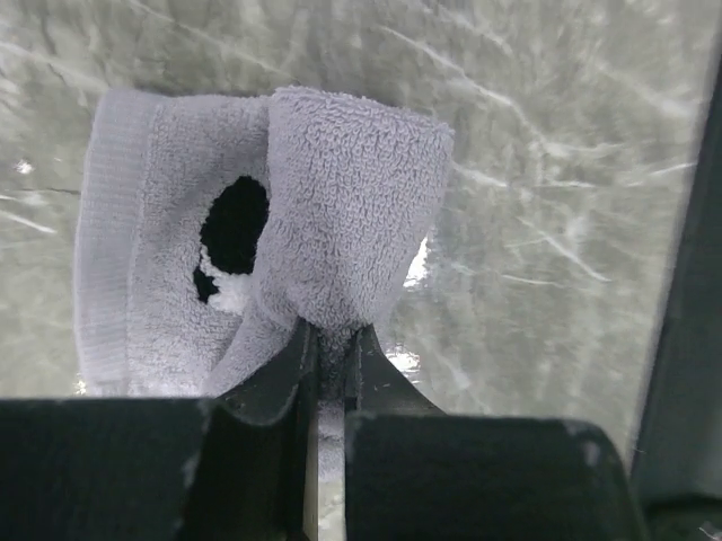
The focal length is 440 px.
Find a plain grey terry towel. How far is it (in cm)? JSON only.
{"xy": [352, 169], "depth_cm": 11.8}
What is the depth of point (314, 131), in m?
0.12
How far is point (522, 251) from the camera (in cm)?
18.2
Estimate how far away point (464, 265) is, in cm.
18.0
